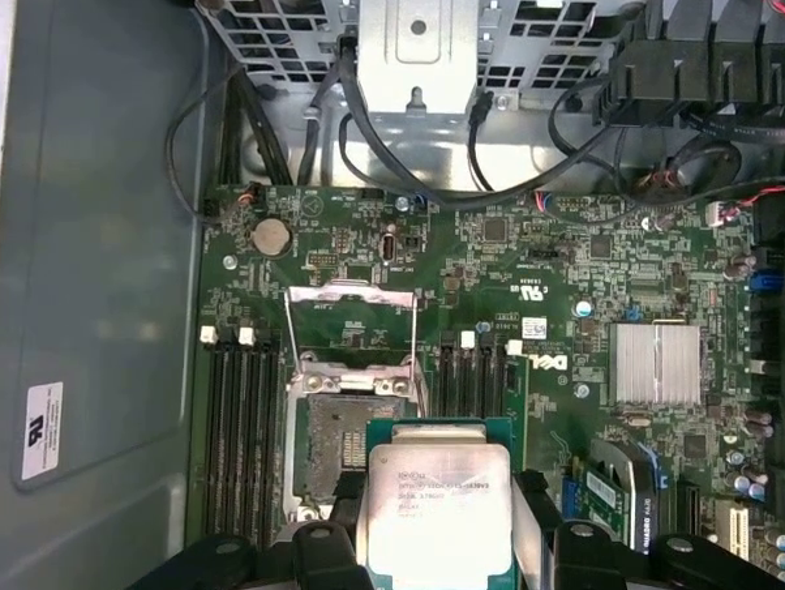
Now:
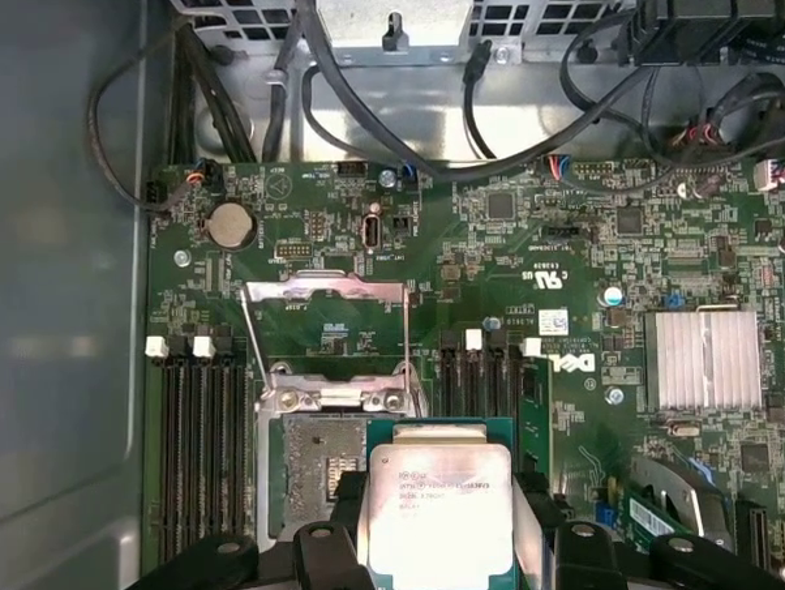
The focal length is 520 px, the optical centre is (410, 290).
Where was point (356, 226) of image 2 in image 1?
[375, 242]
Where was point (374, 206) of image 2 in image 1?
[391, 227]
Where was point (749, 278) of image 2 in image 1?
[697, 298]
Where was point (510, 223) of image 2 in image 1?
[502, 245]
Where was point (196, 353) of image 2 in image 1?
[241, 341]
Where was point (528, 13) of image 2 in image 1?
[524, 72]
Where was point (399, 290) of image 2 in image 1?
[411, 297]
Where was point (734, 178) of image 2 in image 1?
[689, 215]
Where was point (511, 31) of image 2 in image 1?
[510, 84]
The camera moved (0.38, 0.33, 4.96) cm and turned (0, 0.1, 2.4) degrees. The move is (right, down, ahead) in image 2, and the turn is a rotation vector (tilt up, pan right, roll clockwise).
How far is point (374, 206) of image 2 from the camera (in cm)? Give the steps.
Match in image 1: (391, 227)
Lens distortion: small
Corrected for the turn = (391, 227) rotated by (0, -0.1, -2.4) degrees = (387, 228)
Parallax in y = 228 − 206 = 22 px
Pixels from centre = 228 − 290 = -62 px
Depth = (focal length × move down − pixels from centre × move ahead) ÷ parallax = (520 × 0.33 − (-62) × 4.96) ÷ 22 = (171.6 − (-307.52)) ÷ 22 = 479.12 ÷ 22 = 21.8 cm
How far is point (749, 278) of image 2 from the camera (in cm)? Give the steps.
Match in image 1: (697, 298)
Lens distortion: small
Corrected for the turn = (697, 298) rotated by (0, -0.1, -2.4) degrees = (696, 286)
Parallax in x = 696 − 749 = -53 px
Pixels from centre = 696 − 410 = 286 px
Depth = (focal length × move right − pixels from centre × move ahead) ÷ parallax = (520 × 0.38 − 286 × 4.96) ÷ (-53) = (197.6 − 1418.56) ÷ (-53) = -1220.96 ÷ (-53) = 23.0 cm
